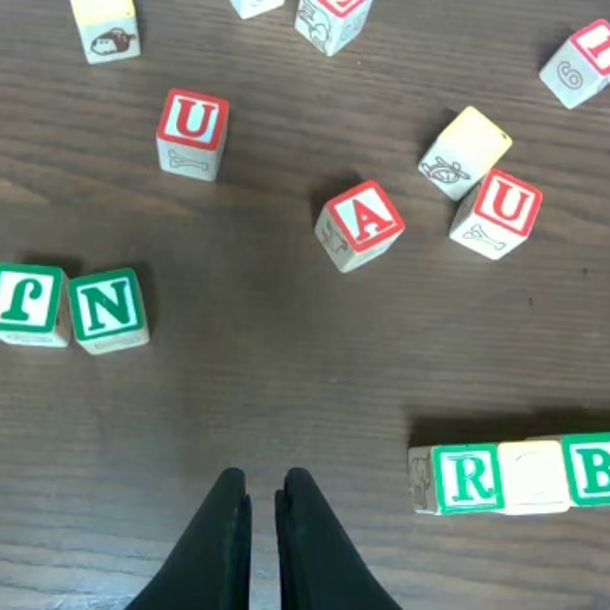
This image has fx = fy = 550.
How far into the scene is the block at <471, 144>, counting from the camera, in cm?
27.5 cm
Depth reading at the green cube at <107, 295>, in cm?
23.9 cm
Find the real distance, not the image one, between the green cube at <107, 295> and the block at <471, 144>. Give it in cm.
19.2 cm
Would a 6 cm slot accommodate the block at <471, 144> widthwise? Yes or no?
yes
